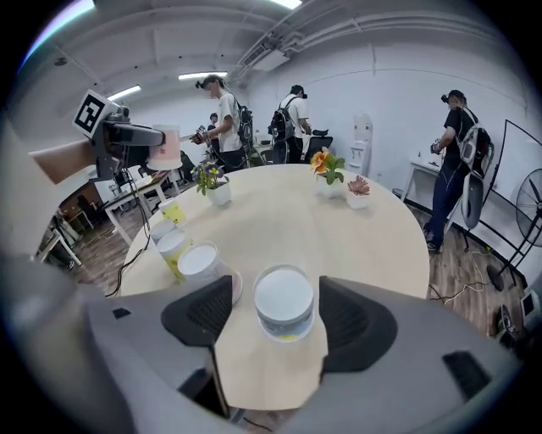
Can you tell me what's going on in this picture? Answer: A gripper is positioned around a white cup at a round table with more cups and small potted plants, while people wearing backpacks stand in the room behind it.
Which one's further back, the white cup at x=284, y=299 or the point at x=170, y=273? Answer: the point at x=170, y=273
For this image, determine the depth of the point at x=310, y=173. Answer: roughly 62.5 cm
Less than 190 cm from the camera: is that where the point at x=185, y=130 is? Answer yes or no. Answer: no
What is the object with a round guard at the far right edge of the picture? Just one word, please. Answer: Fan
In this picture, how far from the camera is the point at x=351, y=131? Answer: roughly 188.4 cm
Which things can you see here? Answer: I can see cups, potted flowers, a round table, a gripper, a fan and people with backpacks.
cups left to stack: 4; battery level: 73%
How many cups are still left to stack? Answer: There are 4 cups left to stack.
